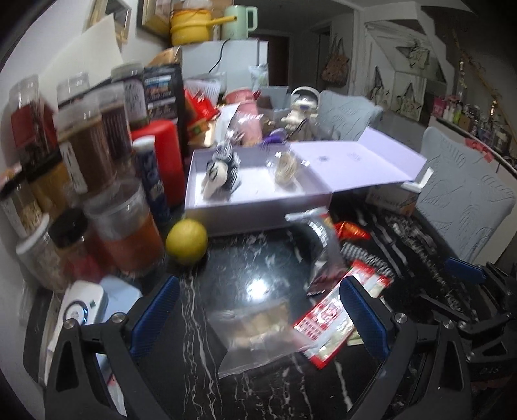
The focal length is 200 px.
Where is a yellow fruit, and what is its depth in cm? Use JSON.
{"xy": [187, 238], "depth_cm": 22.8}
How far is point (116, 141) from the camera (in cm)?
19.0
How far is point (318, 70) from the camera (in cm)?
238.2
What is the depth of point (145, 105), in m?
0.25
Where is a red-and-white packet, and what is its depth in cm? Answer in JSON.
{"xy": [327, 324], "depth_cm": 18.3}
